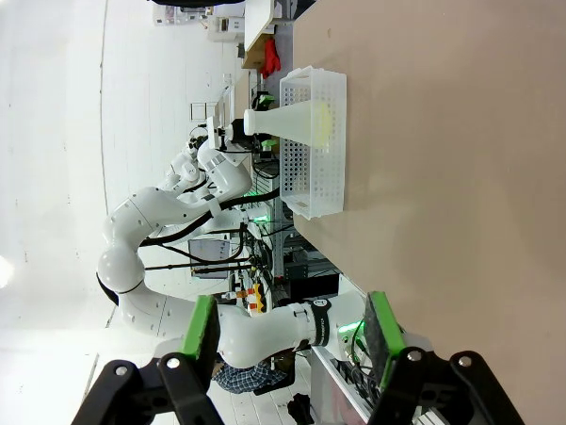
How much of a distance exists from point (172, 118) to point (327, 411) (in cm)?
397.3

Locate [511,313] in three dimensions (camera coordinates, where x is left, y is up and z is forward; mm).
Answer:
(-233, -102, 283)

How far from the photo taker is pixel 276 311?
2.703 ft

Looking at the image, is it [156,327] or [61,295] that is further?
[61,295]

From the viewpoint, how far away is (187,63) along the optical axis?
4.03 metres

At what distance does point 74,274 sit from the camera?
4.12m

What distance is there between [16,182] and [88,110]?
1.44 metres

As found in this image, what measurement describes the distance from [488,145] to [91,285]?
4.97m

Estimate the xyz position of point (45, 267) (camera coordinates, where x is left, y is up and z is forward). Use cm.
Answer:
(335.0, -76.7, 397.5)

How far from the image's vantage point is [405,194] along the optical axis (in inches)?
18.31

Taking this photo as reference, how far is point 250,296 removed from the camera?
1999 mm

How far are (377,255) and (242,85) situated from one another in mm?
1418

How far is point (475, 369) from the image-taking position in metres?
0.09

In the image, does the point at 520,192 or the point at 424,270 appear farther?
the point at 424,270

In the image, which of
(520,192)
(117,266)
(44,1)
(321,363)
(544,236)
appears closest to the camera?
(544,236)

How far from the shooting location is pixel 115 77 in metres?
3.81

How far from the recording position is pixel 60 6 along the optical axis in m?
3.34

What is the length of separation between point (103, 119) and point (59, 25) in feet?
5.11

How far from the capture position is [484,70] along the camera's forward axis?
29.5 cm

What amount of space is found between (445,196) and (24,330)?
530.8cm

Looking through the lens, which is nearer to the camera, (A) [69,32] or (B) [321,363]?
(B) [321,363]

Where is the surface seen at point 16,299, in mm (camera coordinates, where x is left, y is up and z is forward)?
(3994, -1294, 3899)

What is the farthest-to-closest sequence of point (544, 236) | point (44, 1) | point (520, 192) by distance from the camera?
point (44, 1) → point (520, 192) → point (544, 236)
